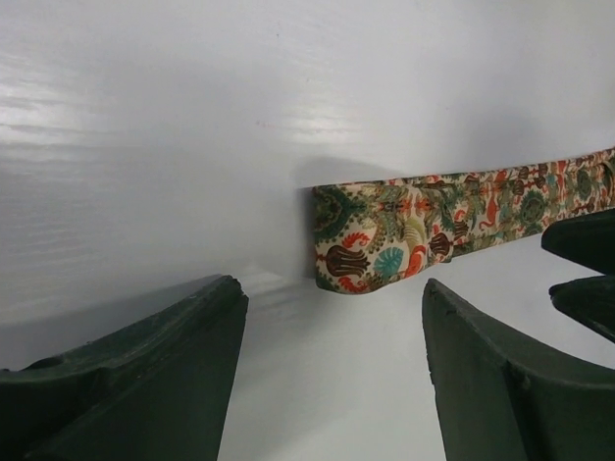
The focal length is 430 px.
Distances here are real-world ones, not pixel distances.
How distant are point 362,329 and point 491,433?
132mm

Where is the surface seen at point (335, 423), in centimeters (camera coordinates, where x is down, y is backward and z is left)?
(9.1, -19.9, -1.4)

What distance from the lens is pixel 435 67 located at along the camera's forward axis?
0.219 m

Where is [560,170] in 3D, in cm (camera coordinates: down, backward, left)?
(-5.0, -33.6, -21.0)

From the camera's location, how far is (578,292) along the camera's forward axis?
154mm

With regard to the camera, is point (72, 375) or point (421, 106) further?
point (421, 106)

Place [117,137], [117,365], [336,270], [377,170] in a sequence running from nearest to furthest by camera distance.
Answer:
[117,365], [117,137], [336,270], [377,170]

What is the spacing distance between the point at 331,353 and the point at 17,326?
0.389 ft

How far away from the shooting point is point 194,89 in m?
0.141

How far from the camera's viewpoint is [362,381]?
20.7cm

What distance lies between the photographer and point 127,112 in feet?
0.422

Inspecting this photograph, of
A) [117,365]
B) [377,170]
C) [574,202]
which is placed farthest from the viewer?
[574,202]

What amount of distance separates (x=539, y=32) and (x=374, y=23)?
0.596ft

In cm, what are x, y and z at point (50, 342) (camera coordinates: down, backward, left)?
(3.1, -12.2, 7.0)

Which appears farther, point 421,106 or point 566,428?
point 421,106

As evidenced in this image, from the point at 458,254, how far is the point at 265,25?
0.158 m

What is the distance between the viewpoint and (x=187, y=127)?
0.140 m

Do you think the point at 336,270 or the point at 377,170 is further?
the point at 377,170

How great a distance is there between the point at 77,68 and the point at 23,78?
0.013 metres

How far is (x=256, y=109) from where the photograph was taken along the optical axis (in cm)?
15.6

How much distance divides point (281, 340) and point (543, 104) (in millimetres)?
275

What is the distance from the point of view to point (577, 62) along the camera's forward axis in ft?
1.135

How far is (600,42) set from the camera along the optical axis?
38.0cm
